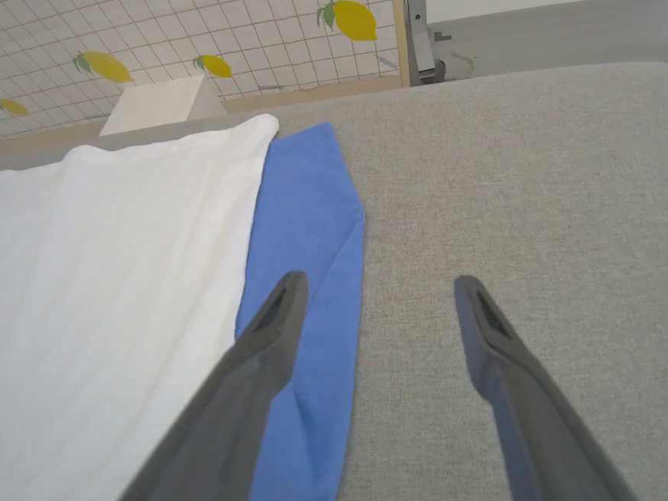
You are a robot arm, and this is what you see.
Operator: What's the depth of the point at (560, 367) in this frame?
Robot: 21.4 cm
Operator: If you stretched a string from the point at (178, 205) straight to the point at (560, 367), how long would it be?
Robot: 32.5 cm
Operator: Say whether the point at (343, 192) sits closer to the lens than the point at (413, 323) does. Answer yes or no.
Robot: no
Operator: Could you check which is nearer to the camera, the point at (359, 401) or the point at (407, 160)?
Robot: the point at (359, 401)
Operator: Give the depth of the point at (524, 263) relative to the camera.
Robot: 25.0 cm
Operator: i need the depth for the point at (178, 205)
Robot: 34.9 cm
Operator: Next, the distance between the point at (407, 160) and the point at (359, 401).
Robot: 19.8 cm
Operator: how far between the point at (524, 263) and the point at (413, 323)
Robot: 8.9 cm
